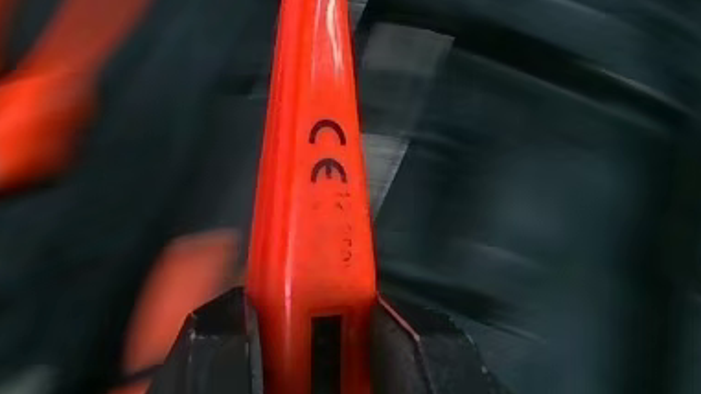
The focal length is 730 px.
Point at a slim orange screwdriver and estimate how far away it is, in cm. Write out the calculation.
Pixel: (311, 256)
Endpoints: (249, 266), (374, 266)
Size in the image = 374 − 249 = 125 px
Physical size ≈ 1.6 cm
Depth = focal length × physical size ÷ size in the image = 730 × 1.6 ÷ 125 = 9.3 cm
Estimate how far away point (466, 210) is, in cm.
16.9
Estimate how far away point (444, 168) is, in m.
0.172
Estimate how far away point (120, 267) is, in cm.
15.2
